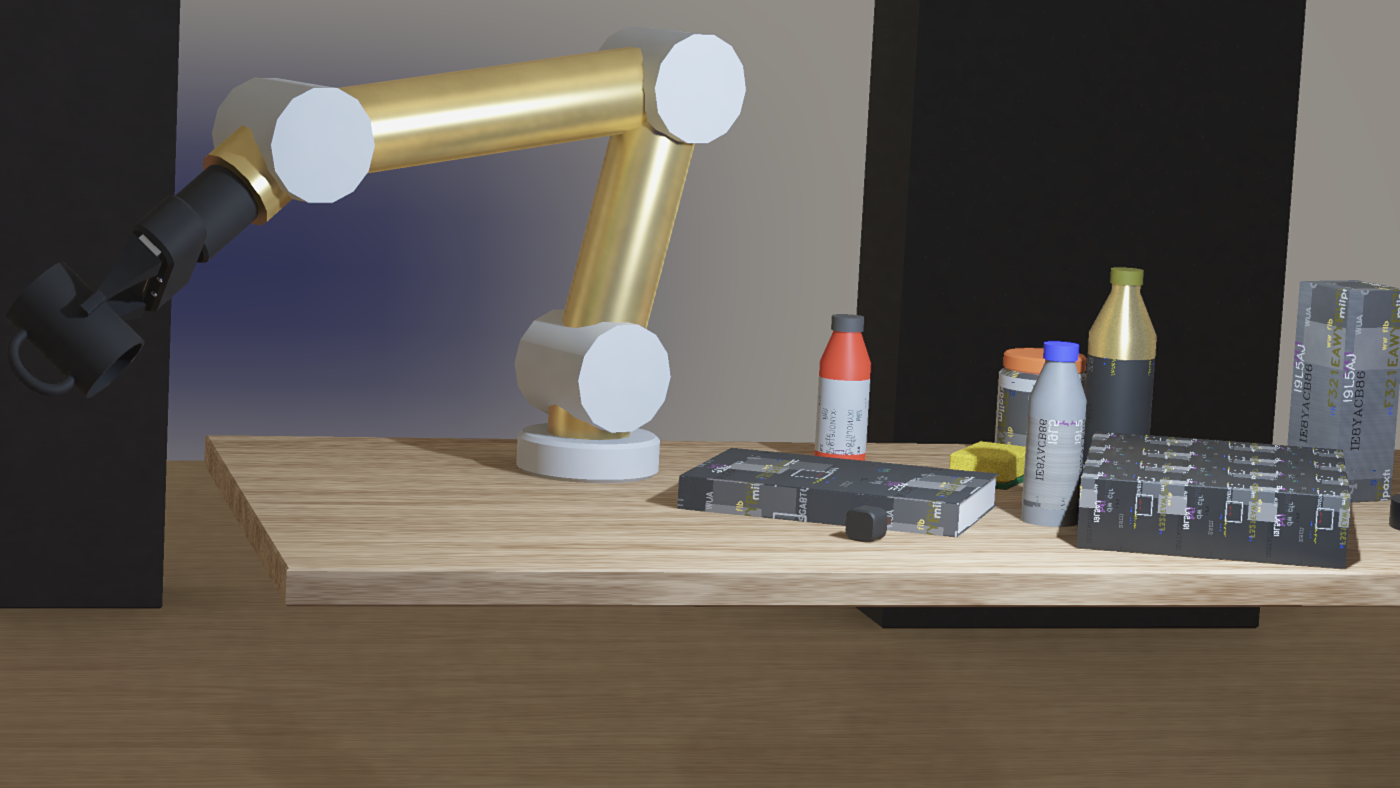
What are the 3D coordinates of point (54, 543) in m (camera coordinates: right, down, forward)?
(-1.070, 0.248, 5.940)

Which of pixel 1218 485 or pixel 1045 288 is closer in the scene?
pixel 1218 485

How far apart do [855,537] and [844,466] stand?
0.199m

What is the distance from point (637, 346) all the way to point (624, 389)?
40 millimetres

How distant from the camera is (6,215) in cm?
583.8

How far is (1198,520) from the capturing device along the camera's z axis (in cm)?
296.3

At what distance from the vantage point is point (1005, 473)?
324.5 cm

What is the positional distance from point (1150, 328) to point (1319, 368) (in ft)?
0.517

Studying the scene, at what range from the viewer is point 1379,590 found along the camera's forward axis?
2951 millimetres

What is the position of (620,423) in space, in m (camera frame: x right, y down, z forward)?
(-0.071, 0.026, 3.180)

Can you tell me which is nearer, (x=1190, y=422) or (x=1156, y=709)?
(x=1156, y=709)

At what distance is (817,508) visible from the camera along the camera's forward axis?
303.4 cm

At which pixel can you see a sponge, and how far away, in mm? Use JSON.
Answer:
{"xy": [992, 462], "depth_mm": 3248}

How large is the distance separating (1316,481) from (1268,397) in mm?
3262

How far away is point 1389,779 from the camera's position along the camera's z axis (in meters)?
5.280

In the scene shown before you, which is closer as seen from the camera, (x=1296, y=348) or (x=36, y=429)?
(x=1296, y=348)

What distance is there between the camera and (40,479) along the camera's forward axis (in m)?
5.918

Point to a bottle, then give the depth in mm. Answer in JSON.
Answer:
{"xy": [843, 391], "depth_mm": 3295}

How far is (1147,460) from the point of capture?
307.5cm
